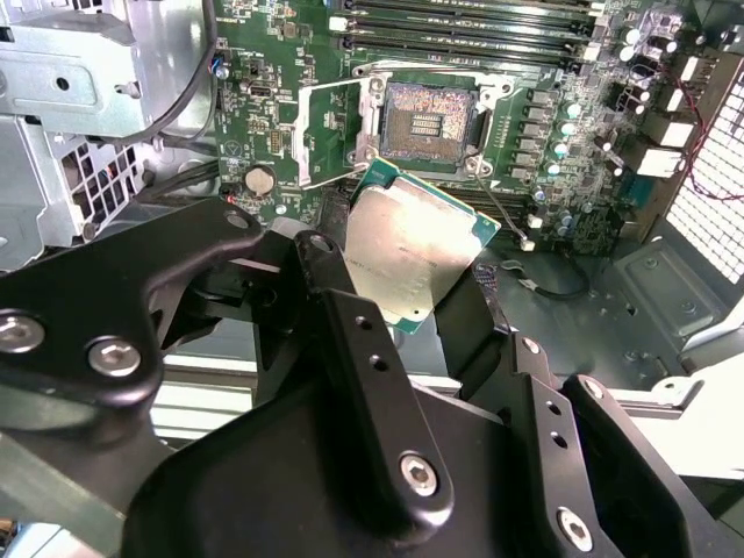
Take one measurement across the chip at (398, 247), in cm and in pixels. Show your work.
Physical size: about 4.1 cm
Opposite edges: (347, 218), (456, 280)
Apparent size = sqrt((456 - 347)^2 + (280 - 218)^2) = 125 px
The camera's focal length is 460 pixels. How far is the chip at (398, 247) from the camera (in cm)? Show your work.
Distance from the camera = focal length * physical size / apparent size = 460 * 4.1 / 125 = 15.1 cm
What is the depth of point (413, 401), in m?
0.08
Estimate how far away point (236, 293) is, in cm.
11.0
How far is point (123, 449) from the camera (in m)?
0.06
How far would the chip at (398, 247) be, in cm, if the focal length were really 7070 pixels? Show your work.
Distance from the camera = focal length * physical size / apparent size = 7070 * 4.1 / 125 = 231.9 cm
